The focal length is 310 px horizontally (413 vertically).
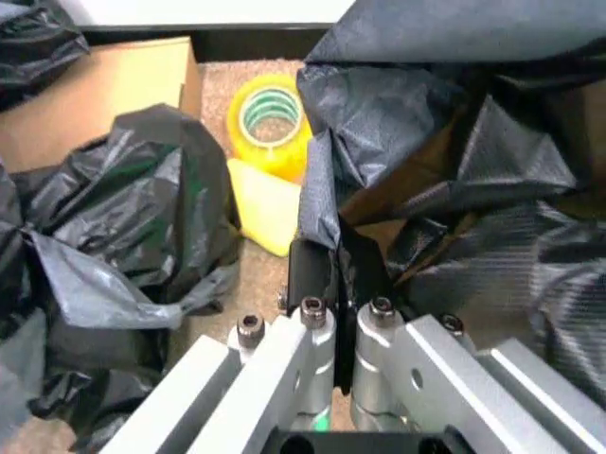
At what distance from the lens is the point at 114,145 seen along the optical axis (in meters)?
0.263

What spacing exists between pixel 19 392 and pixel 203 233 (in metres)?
0.169

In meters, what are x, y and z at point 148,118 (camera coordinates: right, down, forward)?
(-0.141, -0.076, 0.278)

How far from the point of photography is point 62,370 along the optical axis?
288 millimetres

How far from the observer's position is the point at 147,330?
10.88 inches

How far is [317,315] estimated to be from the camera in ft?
0.296

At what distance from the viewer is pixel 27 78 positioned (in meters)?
0.386

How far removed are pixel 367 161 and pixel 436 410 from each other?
78mm

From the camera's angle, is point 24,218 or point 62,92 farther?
point 62,92

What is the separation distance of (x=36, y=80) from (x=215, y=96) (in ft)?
0.747

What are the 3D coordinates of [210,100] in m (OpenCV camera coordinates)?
(-0.144, -0.152, 0.480)

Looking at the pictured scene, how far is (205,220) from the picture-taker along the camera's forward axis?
0.303m

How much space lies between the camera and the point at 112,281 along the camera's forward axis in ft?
0.779

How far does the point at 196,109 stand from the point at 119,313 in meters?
0.294

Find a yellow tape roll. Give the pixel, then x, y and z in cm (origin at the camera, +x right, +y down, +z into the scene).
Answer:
(272,112), at (-4.3, -12.8, 44.4)

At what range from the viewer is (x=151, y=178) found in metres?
0.267

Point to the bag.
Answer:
(444,142)

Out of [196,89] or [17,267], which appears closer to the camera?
[17,267]

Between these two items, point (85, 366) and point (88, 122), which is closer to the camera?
point (85, 366)
